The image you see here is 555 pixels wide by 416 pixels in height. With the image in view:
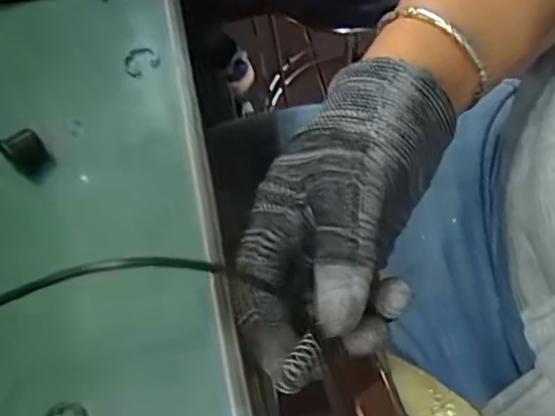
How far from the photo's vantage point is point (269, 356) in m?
0.23

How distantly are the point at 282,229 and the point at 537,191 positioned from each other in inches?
5.21

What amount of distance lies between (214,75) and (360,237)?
797 mm

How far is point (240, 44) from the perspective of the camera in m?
0.99

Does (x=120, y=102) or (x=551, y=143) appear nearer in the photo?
(x=551, y=143)

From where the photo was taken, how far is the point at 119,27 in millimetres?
339

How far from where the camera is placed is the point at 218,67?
98.3cm

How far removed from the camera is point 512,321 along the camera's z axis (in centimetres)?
34.9

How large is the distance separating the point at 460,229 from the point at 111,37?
0.25 meters

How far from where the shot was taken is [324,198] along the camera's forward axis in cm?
24.0

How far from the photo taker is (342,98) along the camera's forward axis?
26.2 cm

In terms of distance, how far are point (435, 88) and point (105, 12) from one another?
0.635 ft

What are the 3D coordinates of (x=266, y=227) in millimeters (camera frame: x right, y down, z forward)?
(-4, 9, 259)

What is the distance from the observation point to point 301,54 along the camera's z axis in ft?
3.68

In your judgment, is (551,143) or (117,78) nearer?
(551,143)

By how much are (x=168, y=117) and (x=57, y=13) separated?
104 millimetres

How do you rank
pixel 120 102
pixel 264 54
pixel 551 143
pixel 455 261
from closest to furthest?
pixel 551 143 → pixel 120 102 → pixel 455 261 → pixel 264 54

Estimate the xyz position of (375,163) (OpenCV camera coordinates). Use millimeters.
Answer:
(40, -18, 238)

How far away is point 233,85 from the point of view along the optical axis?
1.05 metres

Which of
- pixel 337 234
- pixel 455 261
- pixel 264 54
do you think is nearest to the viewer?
pixel 337 234

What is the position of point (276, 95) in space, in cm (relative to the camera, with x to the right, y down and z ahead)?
(0.0, -21.3, 113.1)

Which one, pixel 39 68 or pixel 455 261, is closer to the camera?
pixel 39 68

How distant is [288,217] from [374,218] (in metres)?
0.04
